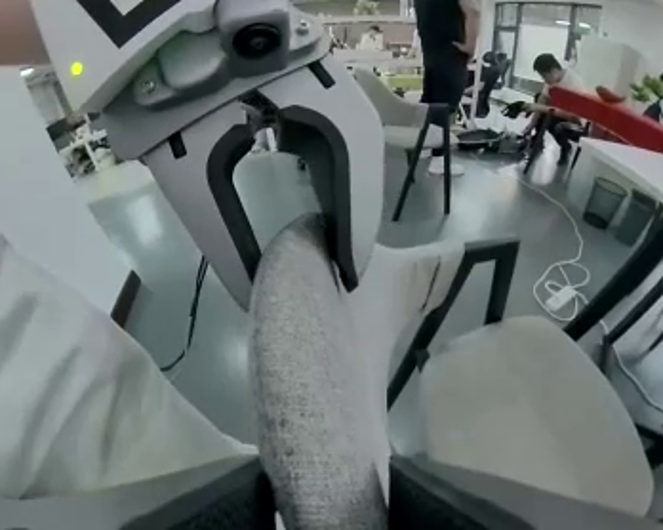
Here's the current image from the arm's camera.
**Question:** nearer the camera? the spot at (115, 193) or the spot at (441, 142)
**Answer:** The spot at (441, 142)

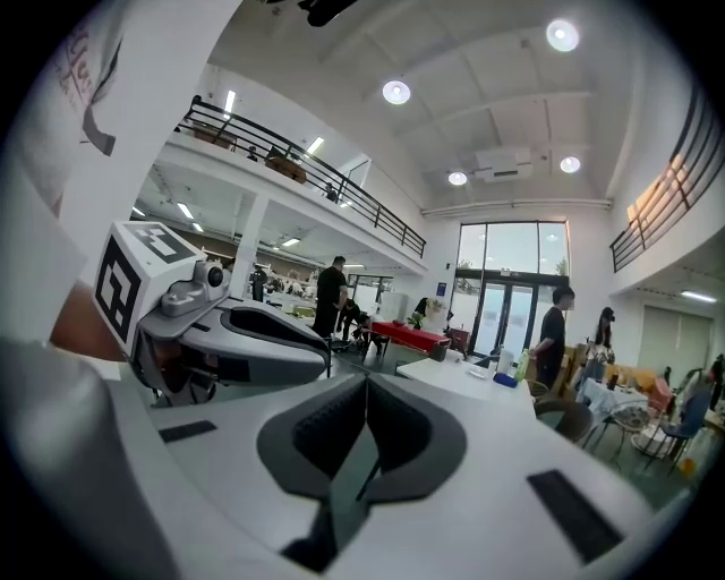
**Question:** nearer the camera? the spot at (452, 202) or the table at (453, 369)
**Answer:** The table at (453, 369)

